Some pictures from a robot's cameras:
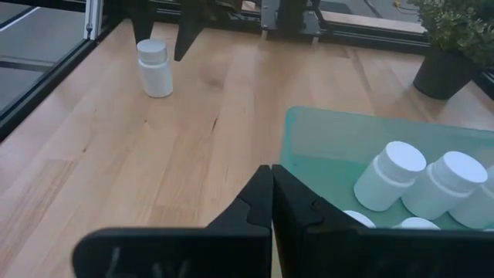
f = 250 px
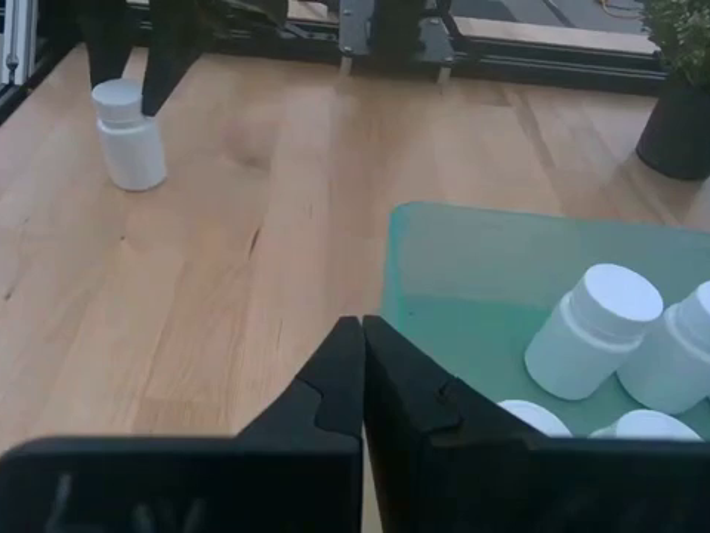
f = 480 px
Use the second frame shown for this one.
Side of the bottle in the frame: right.
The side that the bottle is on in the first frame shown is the right.
